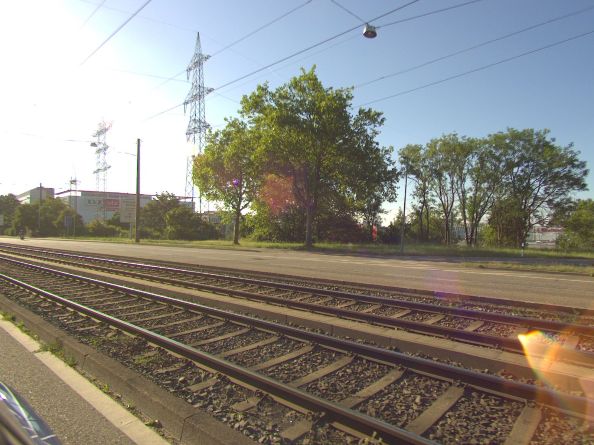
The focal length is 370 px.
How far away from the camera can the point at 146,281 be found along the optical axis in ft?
37.2

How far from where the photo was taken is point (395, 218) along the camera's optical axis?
65592 mm

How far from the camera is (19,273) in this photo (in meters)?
14.1

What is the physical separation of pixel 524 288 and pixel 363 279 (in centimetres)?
430

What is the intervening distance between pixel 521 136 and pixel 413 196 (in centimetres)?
1519

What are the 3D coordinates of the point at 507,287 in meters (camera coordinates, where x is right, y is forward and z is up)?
(5.62, 9.66, -1.69)

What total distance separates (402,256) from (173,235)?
144 ft

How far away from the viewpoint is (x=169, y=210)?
71.3 metres

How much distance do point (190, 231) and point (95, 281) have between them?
50829 mm

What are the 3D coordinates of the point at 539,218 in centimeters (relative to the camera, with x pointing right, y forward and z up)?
(3427, 5096, 47)

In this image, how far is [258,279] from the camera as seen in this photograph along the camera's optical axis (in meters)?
11.6

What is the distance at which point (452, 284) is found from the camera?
10.1 meters

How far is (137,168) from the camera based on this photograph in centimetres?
4391

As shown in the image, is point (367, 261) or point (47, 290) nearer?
point (47, 290)

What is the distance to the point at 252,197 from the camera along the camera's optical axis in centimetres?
3894

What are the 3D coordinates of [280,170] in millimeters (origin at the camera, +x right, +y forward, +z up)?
(-1417, 32941, 4500)

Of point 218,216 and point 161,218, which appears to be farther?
point 161,218

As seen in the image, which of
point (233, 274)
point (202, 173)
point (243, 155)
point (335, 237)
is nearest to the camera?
point (233, 274)

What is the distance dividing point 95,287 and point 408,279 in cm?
912

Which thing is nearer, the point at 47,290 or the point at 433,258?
the point at 47,290

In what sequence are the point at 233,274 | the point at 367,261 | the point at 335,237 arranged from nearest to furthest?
the point at 233,274
the point at 367,261
the point at 335,237

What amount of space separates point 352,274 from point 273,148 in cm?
1796

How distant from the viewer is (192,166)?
3911 cm
